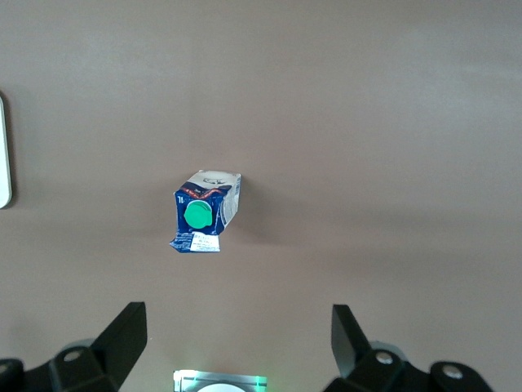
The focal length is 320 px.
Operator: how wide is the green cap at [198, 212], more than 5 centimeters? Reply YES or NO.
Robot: NO.
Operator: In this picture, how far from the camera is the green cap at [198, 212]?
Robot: Depth: 15 inches.
